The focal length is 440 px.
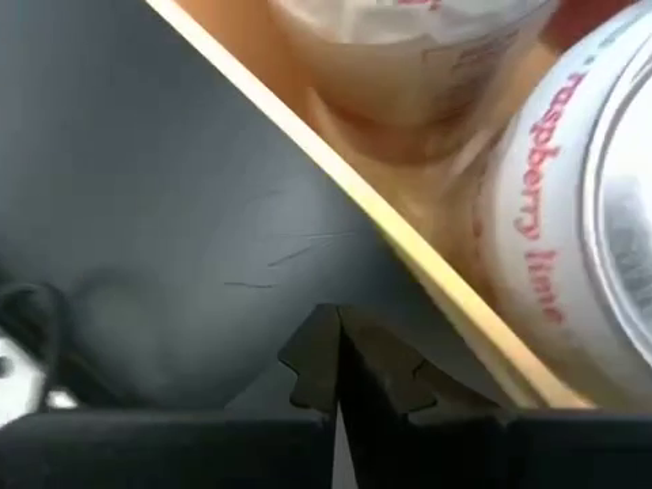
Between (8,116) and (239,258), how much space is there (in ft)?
0.434

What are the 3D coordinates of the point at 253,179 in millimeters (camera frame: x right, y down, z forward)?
(-32, -28, 192)

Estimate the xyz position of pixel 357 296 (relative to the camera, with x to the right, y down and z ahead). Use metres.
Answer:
(0.013, 0.022, 0.185)

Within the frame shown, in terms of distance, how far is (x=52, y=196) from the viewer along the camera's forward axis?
0.653ft

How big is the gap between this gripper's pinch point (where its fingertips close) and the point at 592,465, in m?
0.075

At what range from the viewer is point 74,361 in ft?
0.654

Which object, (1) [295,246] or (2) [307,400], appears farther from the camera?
(1) [295,246]

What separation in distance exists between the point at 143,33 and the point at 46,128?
0.210 ft

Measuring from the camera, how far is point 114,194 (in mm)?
198

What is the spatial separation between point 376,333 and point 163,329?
0.462ft

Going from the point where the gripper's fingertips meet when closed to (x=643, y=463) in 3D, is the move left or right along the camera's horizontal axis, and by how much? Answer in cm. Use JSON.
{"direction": "right", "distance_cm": 2.4}

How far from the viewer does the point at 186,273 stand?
196mm

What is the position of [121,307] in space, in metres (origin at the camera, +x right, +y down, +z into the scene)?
(-0.096, 0.030, 0.199)

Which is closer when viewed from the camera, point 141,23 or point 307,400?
point 307,400

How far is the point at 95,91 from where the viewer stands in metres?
0.196

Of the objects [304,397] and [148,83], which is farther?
[148,83]

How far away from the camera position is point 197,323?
19.5cm

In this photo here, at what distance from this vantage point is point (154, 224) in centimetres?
19.7

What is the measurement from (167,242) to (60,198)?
5.7 centimetres

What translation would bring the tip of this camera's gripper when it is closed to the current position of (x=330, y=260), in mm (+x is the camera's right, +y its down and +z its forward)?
(0, -14, 77)

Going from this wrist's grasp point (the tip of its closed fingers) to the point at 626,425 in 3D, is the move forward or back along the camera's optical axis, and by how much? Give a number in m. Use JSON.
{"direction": "back", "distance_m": 0.073}

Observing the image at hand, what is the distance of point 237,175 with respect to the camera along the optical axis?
193mm

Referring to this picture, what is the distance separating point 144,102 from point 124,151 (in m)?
0.024

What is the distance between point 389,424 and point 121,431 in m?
0.040

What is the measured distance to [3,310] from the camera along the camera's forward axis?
19.7 centimetres
